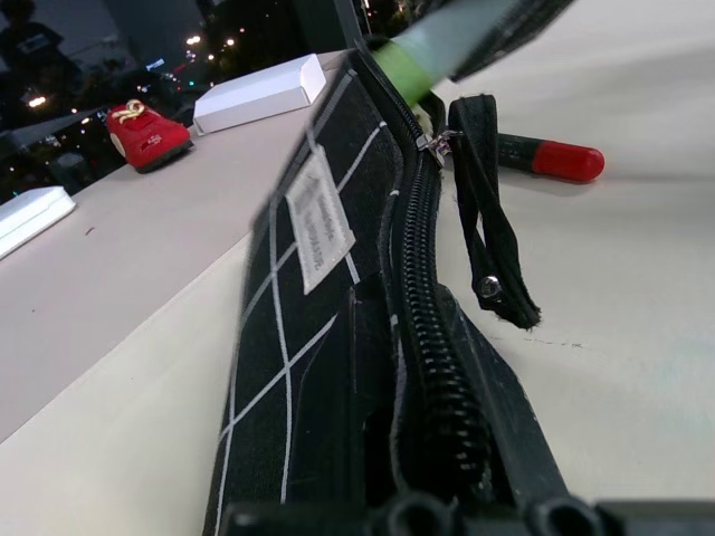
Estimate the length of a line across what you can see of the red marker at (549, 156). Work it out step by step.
Physical span ≈ 1.9 cm
Endpoints: (546, 176), (553, 141)
Span in pixels = √((553 - 546)² + (176 - 141)²) = 36 px
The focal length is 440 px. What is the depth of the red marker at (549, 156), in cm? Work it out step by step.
Distance = focal length × physical span / span in pixels = 440 × 1.9 / 36 = 23.2 cm
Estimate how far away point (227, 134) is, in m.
0.562
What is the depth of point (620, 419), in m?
0.123
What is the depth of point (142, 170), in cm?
53.3
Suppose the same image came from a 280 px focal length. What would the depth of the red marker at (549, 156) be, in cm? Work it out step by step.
Distance = focal length × physical span / span in pixels = 280 × 1.9 / 36 = 14.8 cm
